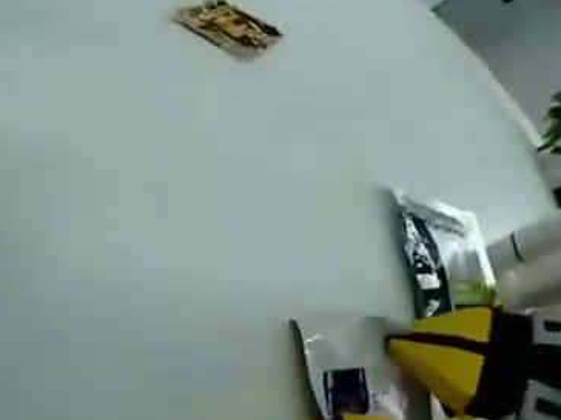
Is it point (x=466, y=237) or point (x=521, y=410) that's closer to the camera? point (x=521, y=410)
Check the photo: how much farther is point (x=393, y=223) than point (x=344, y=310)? 4.7 centimetres
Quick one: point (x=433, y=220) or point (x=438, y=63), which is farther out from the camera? point (x=438, y=63)
